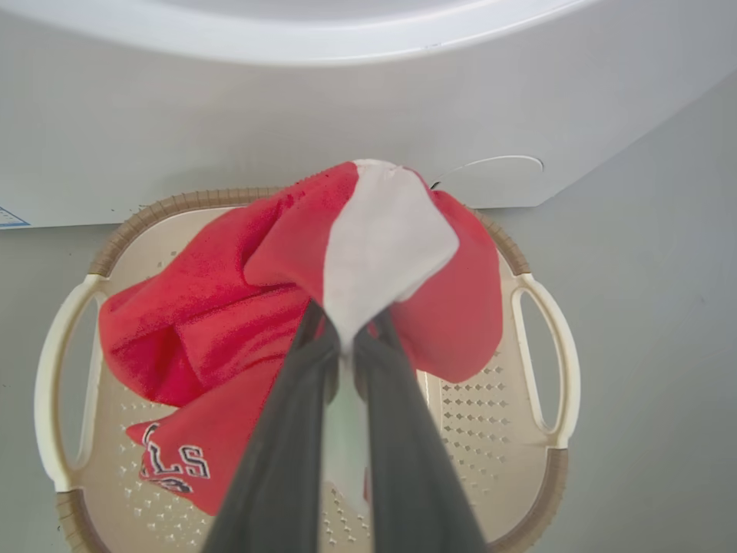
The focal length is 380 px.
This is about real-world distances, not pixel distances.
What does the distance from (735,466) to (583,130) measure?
0.464 meters

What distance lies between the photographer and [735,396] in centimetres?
47.0

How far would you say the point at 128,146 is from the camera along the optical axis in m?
0.249

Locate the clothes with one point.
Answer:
(389, 237)

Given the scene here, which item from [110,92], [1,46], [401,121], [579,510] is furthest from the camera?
[579,510]

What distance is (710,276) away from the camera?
1.702 ft

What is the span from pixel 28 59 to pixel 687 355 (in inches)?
26.86

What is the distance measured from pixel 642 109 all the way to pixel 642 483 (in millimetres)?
398

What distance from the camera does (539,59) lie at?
0.212 meters

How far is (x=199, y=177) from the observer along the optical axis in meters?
0.294

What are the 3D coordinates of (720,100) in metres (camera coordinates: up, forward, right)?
(0.304, 0.631, 0.610)

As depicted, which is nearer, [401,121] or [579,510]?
[401,121]

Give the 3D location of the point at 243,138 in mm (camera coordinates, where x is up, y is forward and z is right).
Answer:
(95, 255, -86)

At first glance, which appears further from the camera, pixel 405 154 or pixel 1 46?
pixel 405 154

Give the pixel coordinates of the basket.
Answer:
(549, 361)

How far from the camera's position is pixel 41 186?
0.281 m

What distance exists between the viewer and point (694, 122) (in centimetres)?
60.4

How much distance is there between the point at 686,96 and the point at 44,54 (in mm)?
394

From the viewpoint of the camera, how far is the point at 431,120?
25.8 centimetres
